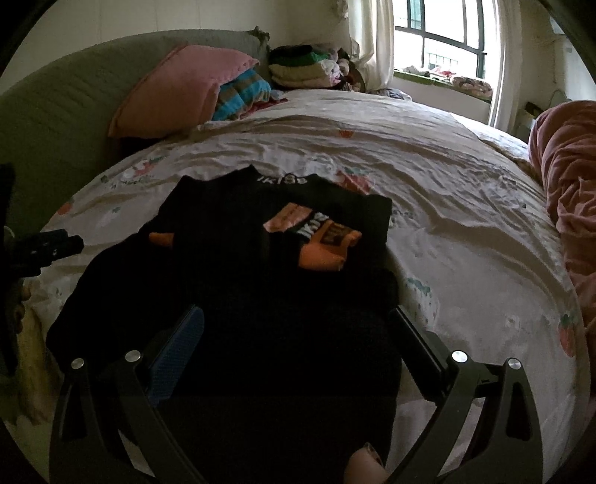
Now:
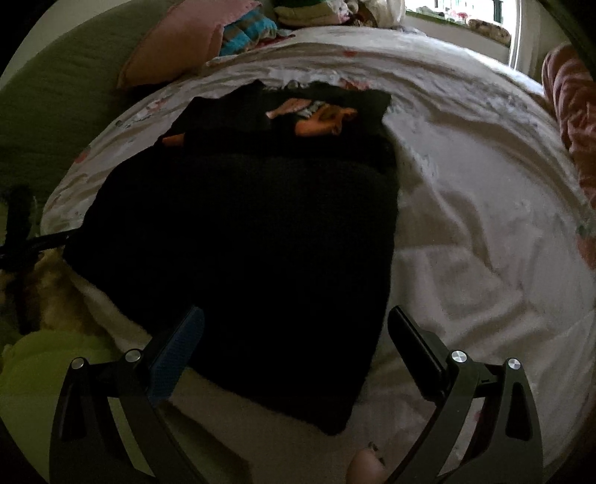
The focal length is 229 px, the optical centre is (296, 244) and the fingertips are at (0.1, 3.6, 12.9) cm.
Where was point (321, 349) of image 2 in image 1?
out of view
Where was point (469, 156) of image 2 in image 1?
[466, 278]
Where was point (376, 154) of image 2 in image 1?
[382, 296]
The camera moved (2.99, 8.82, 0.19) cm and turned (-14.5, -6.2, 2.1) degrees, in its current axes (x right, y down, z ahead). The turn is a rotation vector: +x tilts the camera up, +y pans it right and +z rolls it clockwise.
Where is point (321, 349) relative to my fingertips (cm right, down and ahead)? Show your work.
Same point in image 1: out of view, so can't triangulate
Depth ≈ 12.1 cm
Right of the camera ≈ 1.4 cm
Down from the camera ≈ 6.1 cm
From the fingertips = (right, down, depth) - fingertips = (1.4, 6.1, 12.1) - (0.1, 3.6, 12.9) = (1.3, 2.5, -0.8) cm
If I closed now, would that point be between the fingertips? no
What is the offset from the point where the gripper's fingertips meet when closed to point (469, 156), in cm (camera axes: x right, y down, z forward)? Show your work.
Same point in image 1: (466, 278)
Lens distortion: too large to triangulate
Depth ≈ 20.8 cm
Right of the camera ≈ 21.4 cm
Down from the camera ≈ -10.9 cm
From the fingertips = (right, down, depth) - fingertips = (21.4, -10.9, 20.8) - (0.1, 3.6, 12.9) = (21.3, -14.5, 7.9) cm
If I closed now, would that point be between the fingertips? no
